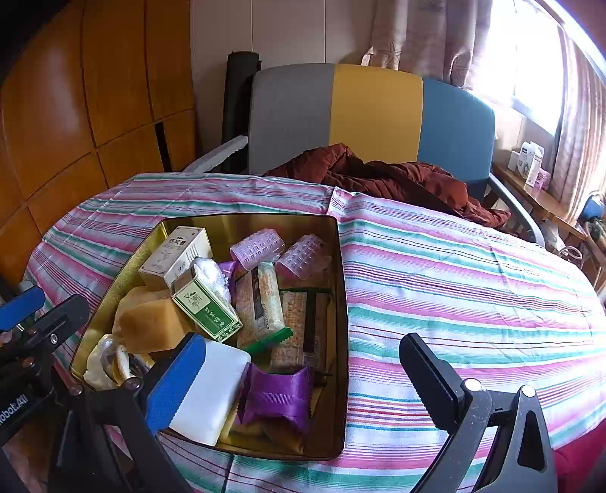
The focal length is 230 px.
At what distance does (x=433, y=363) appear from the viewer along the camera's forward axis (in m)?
0.075

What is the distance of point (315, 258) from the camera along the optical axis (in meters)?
0.280

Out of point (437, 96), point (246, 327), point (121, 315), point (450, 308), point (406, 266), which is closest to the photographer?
point (121, 315)

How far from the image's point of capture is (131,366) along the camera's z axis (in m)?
0.148

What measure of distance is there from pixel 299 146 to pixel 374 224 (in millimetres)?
697

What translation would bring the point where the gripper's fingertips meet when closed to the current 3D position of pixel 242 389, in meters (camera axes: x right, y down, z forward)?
(-0.051, 0.068, 0.043)

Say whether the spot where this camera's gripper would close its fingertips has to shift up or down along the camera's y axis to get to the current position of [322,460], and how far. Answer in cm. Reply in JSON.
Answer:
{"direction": "down", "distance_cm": 8.5}

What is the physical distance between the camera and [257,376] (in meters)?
0.167

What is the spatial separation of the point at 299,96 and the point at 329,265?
2.888 ft

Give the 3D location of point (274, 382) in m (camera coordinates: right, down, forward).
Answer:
(-0.020, 0.087, 0.159)

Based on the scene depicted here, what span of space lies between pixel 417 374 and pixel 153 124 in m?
1.333

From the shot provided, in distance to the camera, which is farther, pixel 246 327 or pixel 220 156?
pixel 220 156

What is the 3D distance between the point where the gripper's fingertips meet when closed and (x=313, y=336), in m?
0.083

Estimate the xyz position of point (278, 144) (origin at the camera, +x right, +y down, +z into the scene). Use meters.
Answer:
(-0.102, -0.532, 0.924)

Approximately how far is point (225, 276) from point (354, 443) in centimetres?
21.8

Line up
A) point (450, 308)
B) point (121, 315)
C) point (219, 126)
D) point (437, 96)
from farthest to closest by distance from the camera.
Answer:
1. point (219, 126)
2. point (437, 96)
3. point (450, 308)
4. point (121, 315)

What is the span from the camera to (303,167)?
1.895 feet

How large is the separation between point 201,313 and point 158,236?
205mm

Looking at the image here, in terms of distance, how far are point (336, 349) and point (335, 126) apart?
89.2 cm

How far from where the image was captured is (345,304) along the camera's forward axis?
20.1 centimetres

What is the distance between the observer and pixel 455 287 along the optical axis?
0.933 feet

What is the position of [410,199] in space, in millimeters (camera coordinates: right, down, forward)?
(266, -162, 511)

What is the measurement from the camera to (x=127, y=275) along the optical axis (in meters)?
0.245

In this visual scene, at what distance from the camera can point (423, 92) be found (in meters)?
0.649

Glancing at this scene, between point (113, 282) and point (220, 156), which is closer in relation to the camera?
point (113, 282)

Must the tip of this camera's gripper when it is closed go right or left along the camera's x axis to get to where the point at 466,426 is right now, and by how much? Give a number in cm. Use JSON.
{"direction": "right", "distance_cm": 4.7}

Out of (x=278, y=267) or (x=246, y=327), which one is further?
(x=278, y=267)
